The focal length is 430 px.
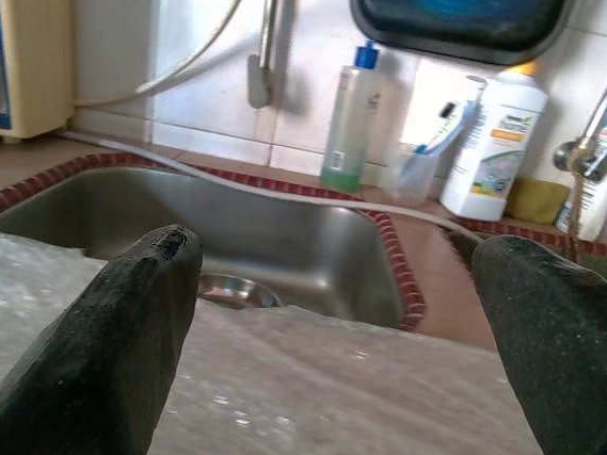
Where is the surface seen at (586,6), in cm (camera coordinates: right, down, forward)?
(39.0, -30.5, 58.1)

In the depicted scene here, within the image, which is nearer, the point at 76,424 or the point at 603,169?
the point at 76,424

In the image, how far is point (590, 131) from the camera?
61.6cm

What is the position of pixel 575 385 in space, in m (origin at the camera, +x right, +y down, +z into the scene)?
(0.043, 0.025, 0.067)

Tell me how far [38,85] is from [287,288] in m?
0.42

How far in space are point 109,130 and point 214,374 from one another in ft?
1.87

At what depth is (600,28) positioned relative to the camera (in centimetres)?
59.0

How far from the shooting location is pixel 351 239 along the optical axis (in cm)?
59.1

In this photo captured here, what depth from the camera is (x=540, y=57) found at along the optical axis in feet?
1.95

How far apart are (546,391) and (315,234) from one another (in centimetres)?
54.3

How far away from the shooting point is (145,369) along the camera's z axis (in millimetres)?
69

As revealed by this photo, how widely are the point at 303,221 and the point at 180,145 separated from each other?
24.0 cm

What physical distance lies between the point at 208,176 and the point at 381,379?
0.42m

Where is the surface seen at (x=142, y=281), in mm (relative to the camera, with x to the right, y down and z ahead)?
(-27, 9, 71)

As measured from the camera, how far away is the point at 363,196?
0.63 m

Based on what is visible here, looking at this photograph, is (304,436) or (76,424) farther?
(304,436)

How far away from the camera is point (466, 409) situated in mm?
237

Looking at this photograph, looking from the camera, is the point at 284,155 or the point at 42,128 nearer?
the point at 42,128

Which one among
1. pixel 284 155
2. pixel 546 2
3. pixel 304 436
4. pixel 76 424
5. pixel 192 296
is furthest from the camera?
pixel 284 155

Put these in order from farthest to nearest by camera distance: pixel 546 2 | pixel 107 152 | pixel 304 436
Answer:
pixel 107 152
pixel 546 2
pixel 304 436

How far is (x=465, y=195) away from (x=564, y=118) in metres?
0.20

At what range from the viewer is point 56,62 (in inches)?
21.41

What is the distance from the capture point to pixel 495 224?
24.71 inches
